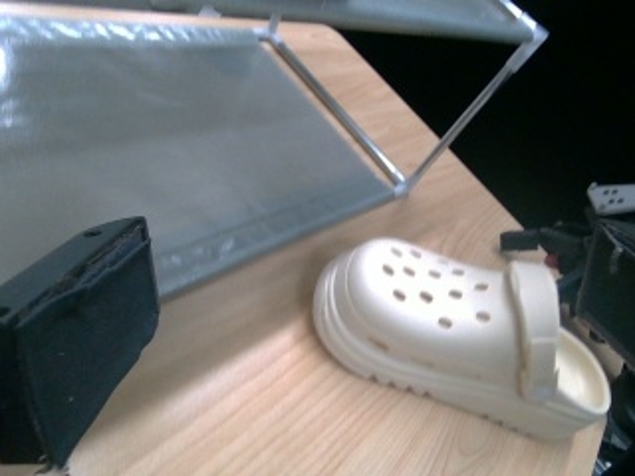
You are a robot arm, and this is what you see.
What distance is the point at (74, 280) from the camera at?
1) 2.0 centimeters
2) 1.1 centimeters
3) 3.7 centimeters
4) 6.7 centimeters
4)
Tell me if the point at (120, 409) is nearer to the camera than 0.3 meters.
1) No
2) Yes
2)
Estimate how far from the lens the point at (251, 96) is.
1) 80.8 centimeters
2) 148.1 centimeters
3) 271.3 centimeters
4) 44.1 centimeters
4)
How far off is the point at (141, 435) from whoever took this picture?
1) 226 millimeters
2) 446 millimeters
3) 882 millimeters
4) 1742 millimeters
1)
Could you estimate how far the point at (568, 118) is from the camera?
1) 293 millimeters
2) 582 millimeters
2)
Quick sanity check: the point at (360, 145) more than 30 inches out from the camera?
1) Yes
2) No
2)
